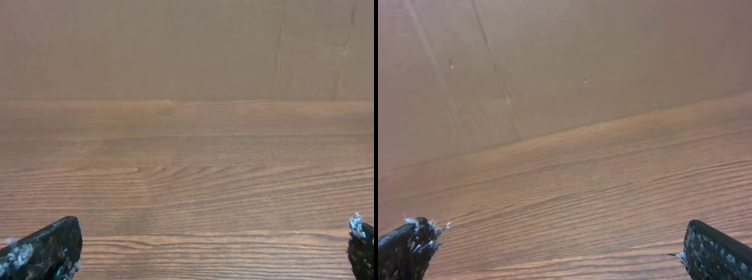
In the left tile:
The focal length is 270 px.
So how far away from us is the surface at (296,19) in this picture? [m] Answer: The distance from the camera to the surface at (296,19) is 0.522 meters.
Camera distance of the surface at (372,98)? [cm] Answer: From the viewpoint of this photo, the surface at (372,98) is 59.2 centimeters away.
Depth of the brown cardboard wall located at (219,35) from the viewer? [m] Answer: The estimated depth of the brown cardboard wall located at (219,35) from the camera is 0.549 meters.
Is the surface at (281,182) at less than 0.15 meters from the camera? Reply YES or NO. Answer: NO
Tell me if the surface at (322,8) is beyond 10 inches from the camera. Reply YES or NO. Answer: YES
